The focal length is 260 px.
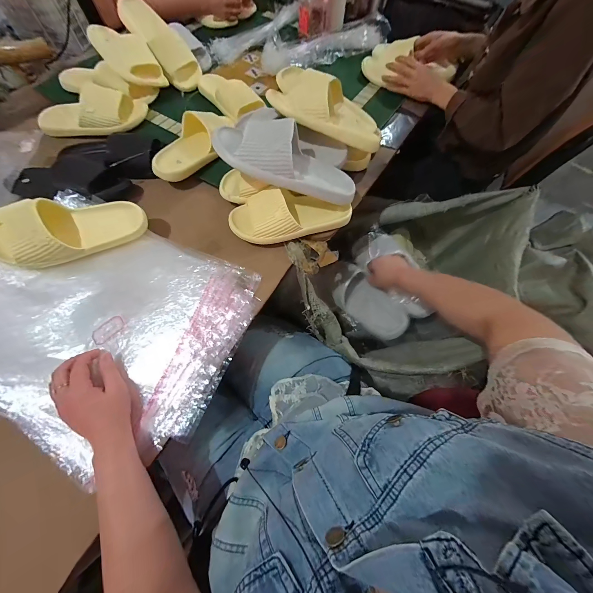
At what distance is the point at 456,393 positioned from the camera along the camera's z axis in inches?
18.03

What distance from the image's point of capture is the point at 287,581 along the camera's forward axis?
0.200 metres

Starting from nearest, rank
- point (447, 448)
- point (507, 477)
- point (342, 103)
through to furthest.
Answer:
point (507, 477) → point (447, 448) → point (342, 103)

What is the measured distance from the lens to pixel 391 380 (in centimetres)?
63.1

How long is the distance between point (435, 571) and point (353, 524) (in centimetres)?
7.6

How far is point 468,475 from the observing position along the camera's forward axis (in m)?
0.193

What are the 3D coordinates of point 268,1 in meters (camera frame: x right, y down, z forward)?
(-0.103, -1.083, 0.960)

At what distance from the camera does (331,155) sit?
1.848 ft

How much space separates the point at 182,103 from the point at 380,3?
780 mm

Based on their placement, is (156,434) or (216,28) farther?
(216,28)

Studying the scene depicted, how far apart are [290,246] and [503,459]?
0.445m

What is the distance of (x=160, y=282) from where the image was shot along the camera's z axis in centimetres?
45.6

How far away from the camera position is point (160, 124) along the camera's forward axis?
68.6cm

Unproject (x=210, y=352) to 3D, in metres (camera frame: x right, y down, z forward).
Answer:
(-0.144, 0.093, 0.436)

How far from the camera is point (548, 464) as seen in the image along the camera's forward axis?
0.555ft

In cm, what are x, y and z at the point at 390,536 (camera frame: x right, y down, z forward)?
(6.9, 17.6, 19.2)

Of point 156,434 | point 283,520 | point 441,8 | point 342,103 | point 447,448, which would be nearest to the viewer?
point 447,448

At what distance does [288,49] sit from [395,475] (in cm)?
106.3

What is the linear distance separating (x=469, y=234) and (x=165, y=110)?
3.014 ft

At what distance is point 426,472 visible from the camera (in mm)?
206

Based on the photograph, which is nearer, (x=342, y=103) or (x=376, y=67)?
(x=342, y=103)

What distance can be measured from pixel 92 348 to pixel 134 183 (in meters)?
0.377
